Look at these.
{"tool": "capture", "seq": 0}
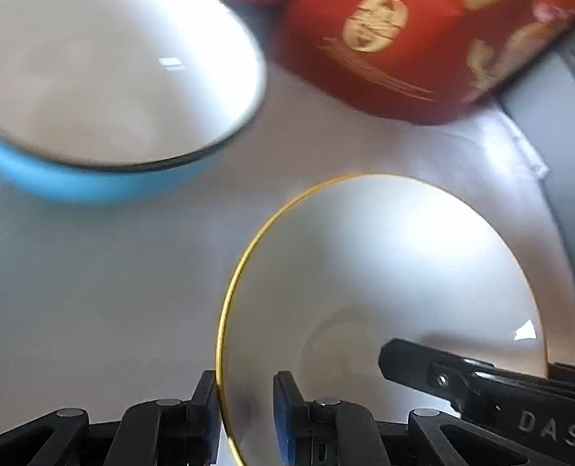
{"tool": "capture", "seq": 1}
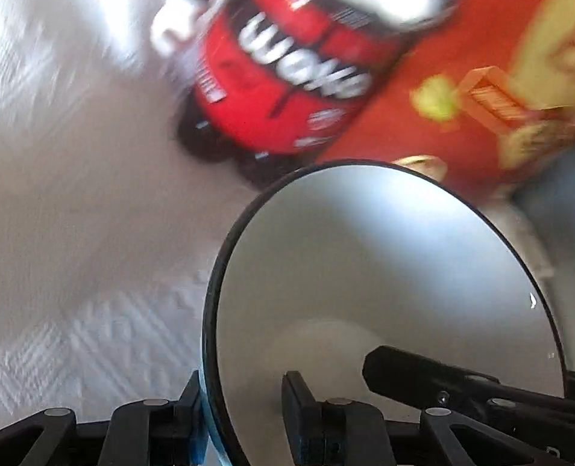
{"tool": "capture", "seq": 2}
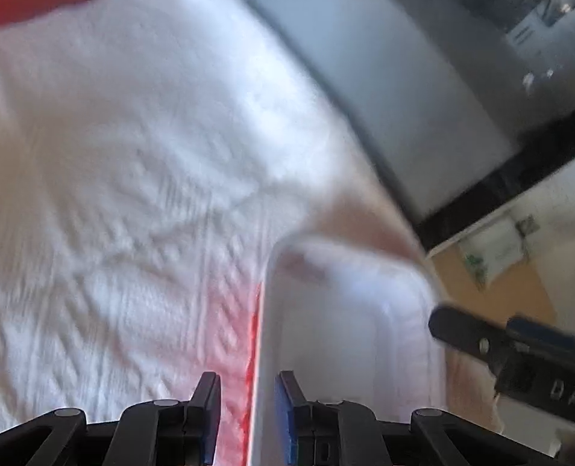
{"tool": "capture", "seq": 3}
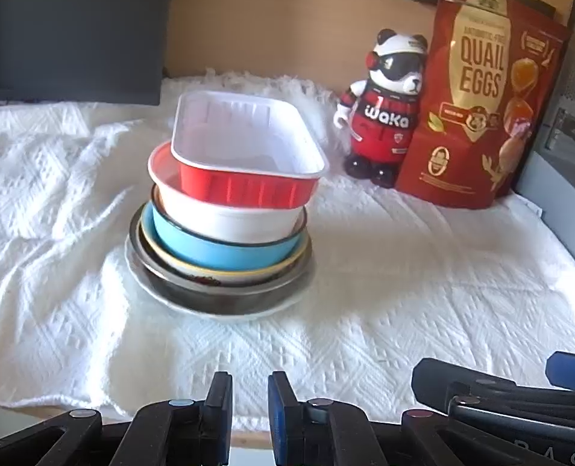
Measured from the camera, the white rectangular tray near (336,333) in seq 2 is 25.3 cm away.
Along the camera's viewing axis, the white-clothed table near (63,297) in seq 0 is 17.8 cm out.
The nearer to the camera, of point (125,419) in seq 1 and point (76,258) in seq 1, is point (125,419) in seq 1.
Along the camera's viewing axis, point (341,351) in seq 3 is 40.3 cm out.
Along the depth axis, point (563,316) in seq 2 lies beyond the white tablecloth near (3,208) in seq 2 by 19.9 cm.
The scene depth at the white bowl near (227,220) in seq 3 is 33.8 cm.
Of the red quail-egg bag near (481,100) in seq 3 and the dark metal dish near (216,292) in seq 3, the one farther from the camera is the red quail-egg bag.
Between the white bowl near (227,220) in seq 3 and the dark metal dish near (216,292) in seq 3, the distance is 6.1 cm.
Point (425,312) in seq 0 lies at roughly 19.6 cm from the camera.
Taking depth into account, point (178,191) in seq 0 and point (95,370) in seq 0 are 10.2 cm apart.
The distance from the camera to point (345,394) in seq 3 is 35.8 cm.
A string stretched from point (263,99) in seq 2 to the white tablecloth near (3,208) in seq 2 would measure 17.8 cm.
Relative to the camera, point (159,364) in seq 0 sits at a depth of 18.5 cm.
